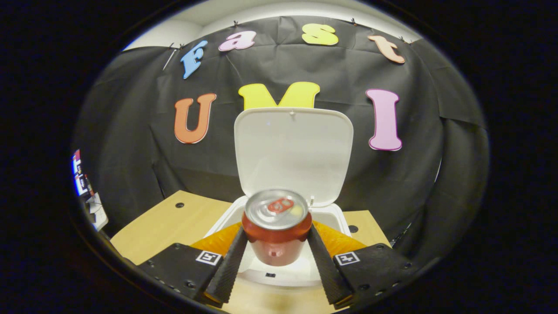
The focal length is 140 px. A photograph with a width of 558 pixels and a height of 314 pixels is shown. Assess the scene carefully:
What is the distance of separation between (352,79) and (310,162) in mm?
523

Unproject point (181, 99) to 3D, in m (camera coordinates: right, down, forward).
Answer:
(-0.599, -0.424, 0.595)

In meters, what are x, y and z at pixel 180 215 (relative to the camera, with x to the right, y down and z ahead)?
(-0.493, 0.299, 0.498)

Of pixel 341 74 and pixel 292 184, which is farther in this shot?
pixel 341 74

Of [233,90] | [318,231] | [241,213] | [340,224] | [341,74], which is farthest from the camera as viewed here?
[233,90]

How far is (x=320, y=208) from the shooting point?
0.251 meters

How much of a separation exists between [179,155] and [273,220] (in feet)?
2.711

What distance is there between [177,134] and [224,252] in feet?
2.757

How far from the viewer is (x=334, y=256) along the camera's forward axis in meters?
0.066

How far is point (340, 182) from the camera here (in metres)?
0.222

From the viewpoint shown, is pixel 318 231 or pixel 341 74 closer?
pixel 318 231

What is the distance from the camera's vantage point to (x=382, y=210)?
0.553 metres

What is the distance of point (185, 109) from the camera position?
604 mm

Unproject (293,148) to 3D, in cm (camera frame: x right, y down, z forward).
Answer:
(1.9, -2.4, 21.7)

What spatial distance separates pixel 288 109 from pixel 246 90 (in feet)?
1.522

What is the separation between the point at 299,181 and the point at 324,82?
49.2cm

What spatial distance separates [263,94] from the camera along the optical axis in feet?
1.713

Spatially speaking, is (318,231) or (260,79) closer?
(318,231)

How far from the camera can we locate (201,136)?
617 millimetres

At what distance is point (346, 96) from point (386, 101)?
181mm

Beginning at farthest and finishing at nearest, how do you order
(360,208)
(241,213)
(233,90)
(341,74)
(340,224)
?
(360,208) → (233,90) → (341,74) → (241,213) → (340,224)

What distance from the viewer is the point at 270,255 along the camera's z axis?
11.3cm

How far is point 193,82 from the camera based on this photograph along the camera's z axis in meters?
0.563
